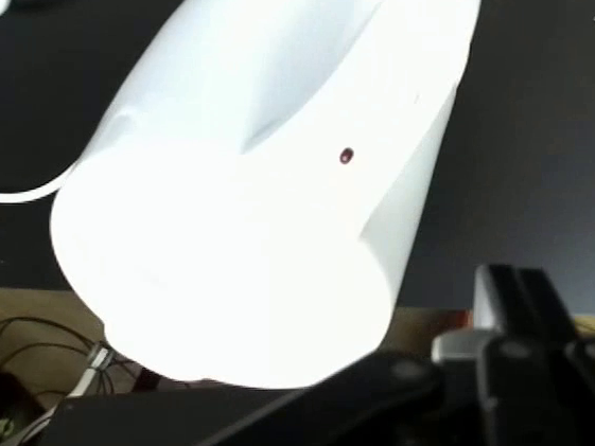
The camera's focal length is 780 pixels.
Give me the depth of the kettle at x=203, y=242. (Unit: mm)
246
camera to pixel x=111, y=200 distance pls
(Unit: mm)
249
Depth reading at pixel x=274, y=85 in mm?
240
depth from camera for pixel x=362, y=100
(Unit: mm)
206
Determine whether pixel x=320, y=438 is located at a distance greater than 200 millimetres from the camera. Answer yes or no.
No.
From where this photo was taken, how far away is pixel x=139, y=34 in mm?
433
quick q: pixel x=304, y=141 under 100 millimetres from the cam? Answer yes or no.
No.
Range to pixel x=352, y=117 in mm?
208
